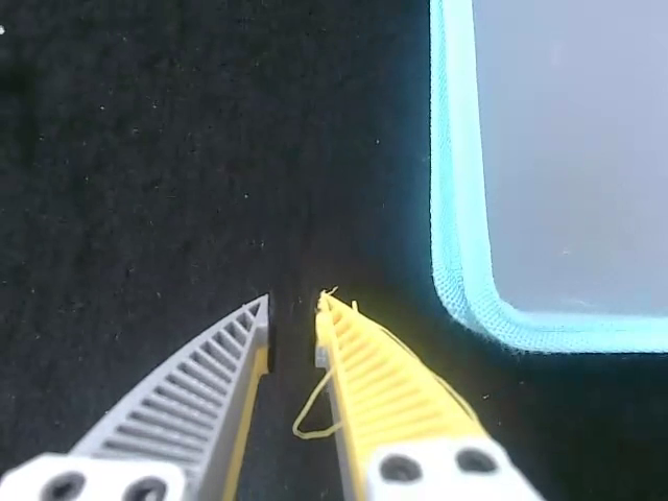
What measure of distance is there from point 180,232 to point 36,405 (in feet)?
0.251

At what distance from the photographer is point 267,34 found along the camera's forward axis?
0.195 m

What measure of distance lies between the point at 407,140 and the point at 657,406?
12.9 cm

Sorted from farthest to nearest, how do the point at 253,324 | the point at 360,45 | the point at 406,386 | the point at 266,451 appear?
the point at 360,45
the point at 266,451
the point at 253,324
the point at 406,386

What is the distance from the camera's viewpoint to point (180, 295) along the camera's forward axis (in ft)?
0.565

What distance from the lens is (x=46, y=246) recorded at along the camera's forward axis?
0.577ft

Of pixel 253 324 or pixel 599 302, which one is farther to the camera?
pixel 599 302

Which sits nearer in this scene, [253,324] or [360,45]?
[253,324]

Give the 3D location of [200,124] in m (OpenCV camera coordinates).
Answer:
(-0.048, -0.047, 0.186)

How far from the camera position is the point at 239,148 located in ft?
0.604

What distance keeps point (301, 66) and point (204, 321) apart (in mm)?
107

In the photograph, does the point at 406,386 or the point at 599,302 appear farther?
the point at 599,302

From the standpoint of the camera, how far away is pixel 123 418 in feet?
0.278

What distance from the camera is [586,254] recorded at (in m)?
0.174

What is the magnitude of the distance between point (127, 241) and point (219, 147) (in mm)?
49

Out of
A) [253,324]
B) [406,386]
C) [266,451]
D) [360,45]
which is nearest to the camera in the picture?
[406,386]

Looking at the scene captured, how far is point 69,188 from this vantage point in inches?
7.12

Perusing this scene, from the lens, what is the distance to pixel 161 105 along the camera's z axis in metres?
0.188

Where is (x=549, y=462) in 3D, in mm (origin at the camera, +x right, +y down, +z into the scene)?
(76, 73, 160)

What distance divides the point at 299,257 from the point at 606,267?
4.40 inches

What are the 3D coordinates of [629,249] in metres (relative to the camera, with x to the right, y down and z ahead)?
(0.112, 0.002, 0.174)

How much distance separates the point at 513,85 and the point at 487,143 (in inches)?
1.08

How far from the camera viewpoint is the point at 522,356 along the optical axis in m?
0.167
